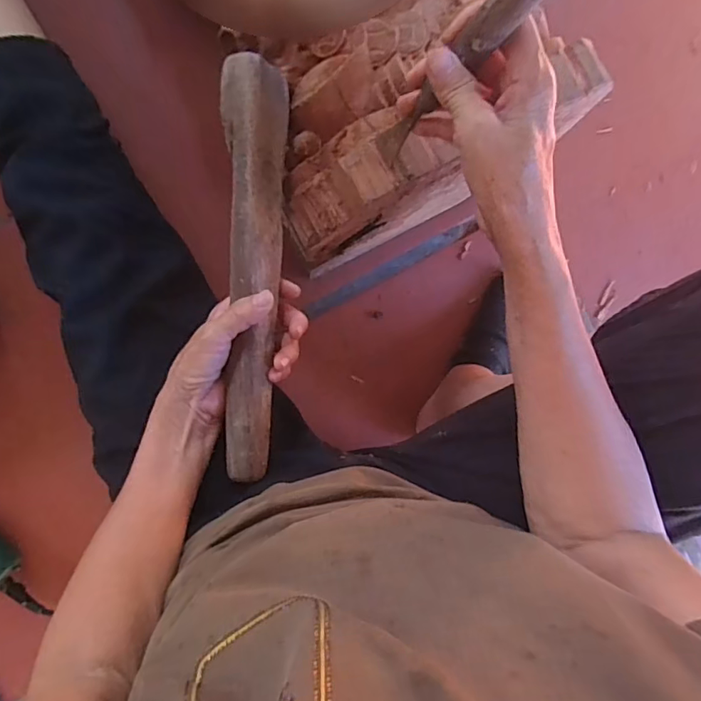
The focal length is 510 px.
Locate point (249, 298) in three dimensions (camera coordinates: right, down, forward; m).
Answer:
(-0.078, -0.039, 0.387)

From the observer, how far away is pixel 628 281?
0.659m

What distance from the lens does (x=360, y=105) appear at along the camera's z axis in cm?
42.2

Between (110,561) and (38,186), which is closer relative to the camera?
(110,561)

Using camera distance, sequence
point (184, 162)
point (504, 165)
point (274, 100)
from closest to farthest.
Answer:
point (504, 165) → point (274, 100) → point (184, 162)

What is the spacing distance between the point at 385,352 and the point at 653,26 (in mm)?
508

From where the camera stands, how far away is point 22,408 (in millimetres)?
586

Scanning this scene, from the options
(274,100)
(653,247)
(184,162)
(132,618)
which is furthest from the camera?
(653,247)

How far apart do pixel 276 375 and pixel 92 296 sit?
0.172 metres

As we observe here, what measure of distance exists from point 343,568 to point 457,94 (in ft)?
0.938

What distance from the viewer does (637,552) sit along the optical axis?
0.966ft

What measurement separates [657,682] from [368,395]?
45.7 cm

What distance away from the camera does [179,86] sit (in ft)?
1.946

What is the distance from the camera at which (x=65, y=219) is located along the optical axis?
0.428m

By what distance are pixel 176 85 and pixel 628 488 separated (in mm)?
607

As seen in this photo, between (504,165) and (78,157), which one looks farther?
(78,157)

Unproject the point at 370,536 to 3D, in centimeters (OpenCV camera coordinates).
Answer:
(1.2, 11.4, 30.4)

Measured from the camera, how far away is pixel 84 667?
1.035 feet

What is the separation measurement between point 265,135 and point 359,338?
286 mm

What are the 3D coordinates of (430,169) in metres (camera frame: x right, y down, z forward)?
(0.063, -0.142, 0.410)

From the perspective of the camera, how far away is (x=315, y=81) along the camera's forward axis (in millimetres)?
425

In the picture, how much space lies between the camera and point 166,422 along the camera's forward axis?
15.81 inches

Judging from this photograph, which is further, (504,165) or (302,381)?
(302,381)
